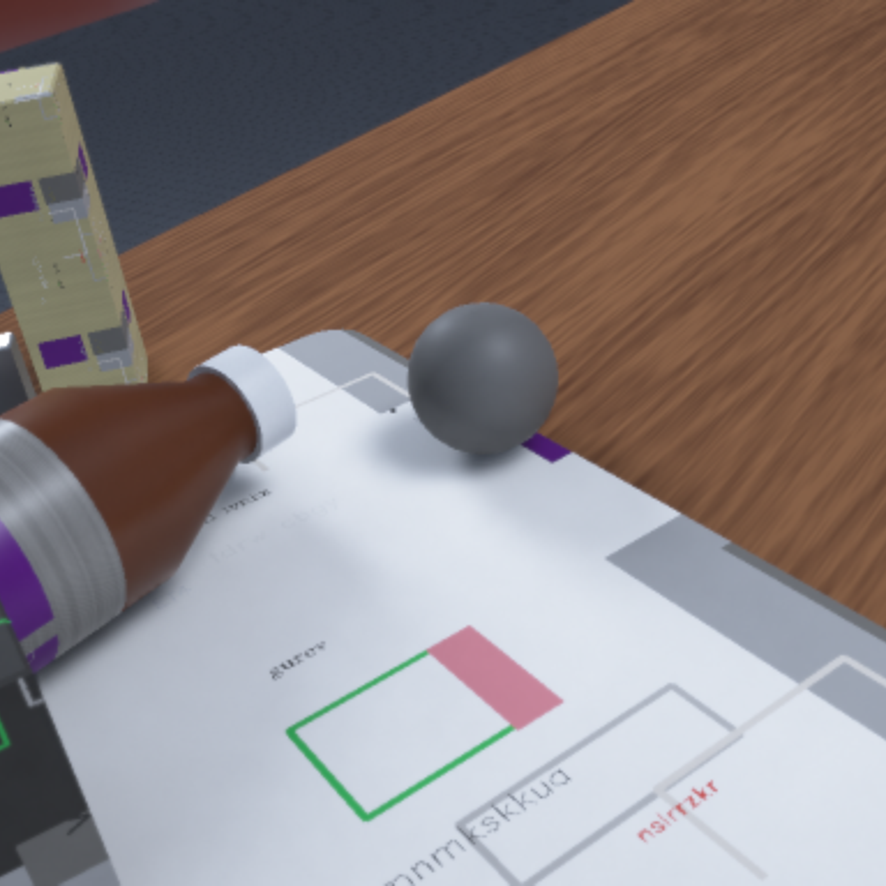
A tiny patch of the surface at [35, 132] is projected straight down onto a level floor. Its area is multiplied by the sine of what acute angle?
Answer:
about 0 deg
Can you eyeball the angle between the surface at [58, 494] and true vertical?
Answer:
about 40 deg
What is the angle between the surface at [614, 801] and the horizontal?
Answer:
about 0 deg
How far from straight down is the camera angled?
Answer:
about 59 deg
